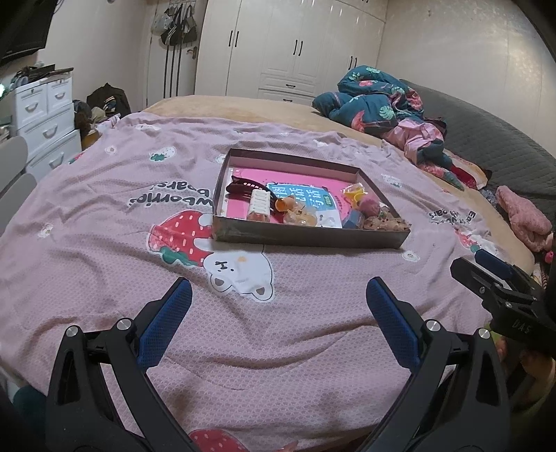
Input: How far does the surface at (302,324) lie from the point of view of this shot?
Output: approx. 18.9 centimeters
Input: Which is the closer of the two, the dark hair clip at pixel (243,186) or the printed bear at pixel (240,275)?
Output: the printed bear
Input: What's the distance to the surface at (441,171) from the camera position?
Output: approx. 81.4 centimeters
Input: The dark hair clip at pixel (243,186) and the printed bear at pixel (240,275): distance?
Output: approx. 15.7 centimeters
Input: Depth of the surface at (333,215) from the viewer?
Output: approx. 33.2 centimeters
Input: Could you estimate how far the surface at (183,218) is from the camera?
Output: approx. 27.9 centimeters
